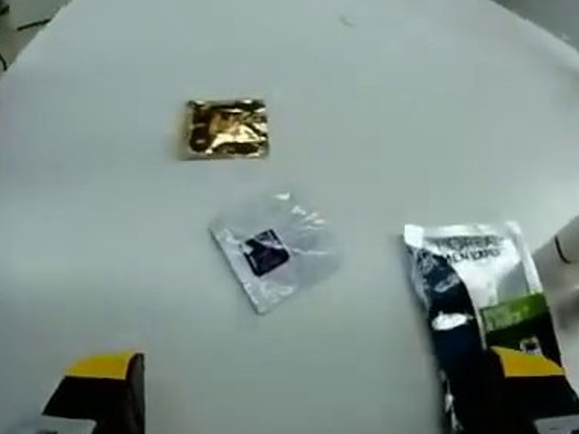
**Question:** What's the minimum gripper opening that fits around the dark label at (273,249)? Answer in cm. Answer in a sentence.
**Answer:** The width of the dark label at (273,249) is 2.3 cm.

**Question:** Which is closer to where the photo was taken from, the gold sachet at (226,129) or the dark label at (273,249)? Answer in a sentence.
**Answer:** Between the gold sachet at (226,129) and the dark label at (273,249), the one closer to the camera is the dark label.

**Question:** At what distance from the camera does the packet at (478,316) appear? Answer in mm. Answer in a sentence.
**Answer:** The distance from the camera to the packet at (478,316) is 181 mm.

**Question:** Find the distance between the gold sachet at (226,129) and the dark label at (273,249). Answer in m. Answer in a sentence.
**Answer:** The distance from the gold sachet at (226,129) to the dark label at (273,249) is 0.102 m.

